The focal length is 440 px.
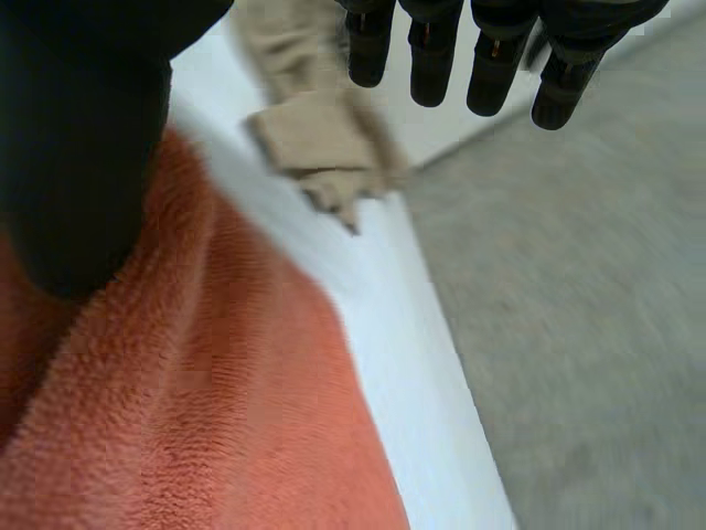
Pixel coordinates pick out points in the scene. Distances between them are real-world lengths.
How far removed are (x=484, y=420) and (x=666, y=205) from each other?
1.354 feet

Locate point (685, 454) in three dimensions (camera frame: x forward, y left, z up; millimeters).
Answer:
(507, -396, -227)

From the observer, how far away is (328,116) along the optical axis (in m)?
0.463

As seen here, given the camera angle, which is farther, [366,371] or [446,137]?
[446,137]

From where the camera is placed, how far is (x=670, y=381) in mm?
543

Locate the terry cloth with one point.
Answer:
[222, 420]

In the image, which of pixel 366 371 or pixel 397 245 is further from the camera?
pixel 397 245

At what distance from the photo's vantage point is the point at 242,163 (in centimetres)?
35.3

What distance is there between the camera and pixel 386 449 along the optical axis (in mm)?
338

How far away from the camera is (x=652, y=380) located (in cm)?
55.3

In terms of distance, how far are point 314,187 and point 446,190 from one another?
49.8 cm

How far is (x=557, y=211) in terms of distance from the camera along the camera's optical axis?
2.360 feet

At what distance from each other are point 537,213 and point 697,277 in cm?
24.0

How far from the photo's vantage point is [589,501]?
1.761 ft

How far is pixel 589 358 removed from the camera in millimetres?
603

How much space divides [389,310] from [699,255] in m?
0.441

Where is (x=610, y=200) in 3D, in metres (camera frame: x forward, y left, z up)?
(0.678, -0.411, 0.096)

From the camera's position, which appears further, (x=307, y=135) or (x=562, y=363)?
(x=562, y=363)
